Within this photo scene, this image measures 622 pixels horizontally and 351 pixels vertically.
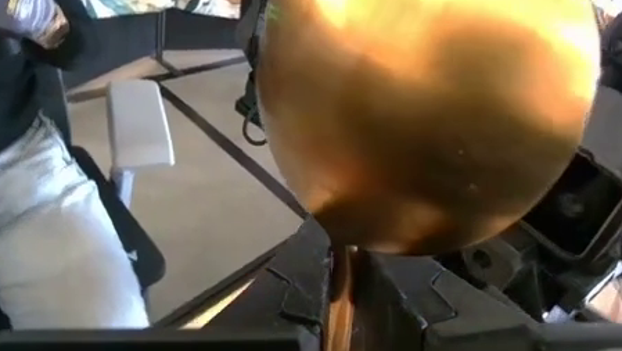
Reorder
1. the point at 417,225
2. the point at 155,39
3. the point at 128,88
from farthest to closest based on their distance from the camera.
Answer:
the point at 155,39 > the point at 128,88 > the point at 417,225

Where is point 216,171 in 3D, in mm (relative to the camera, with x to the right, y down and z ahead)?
(-424, -20, 2041)

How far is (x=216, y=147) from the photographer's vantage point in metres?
2.184

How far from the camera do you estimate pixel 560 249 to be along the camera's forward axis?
0.166 metres

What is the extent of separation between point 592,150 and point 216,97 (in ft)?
8.280

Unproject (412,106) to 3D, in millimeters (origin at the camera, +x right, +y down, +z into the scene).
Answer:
(17, -12, 75)

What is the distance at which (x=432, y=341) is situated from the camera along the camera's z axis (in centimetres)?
5.7

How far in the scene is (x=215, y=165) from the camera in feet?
6.808

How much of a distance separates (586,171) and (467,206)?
9.0cm

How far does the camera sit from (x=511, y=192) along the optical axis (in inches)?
3.23

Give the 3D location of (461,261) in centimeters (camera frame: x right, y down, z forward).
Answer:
(5.8, 3.3, 17.7)

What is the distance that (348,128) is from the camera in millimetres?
78

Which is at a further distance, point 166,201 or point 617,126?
point 166,201

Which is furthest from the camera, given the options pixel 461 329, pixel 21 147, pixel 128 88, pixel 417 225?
pixel 128 88

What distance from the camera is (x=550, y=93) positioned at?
7.6 centimetres

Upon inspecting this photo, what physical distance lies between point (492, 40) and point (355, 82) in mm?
23

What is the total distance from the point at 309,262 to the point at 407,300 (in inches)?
0.77

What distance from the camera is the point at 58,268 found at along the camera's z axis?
2.249 ft

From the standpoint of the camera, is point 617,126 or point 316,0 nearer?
point 316,0

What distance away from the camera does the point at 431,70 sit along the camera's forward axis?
0.240 ft

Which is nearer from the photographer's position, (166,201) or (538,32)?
(538,32)

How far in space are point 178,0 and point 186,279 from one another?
165.6 cm
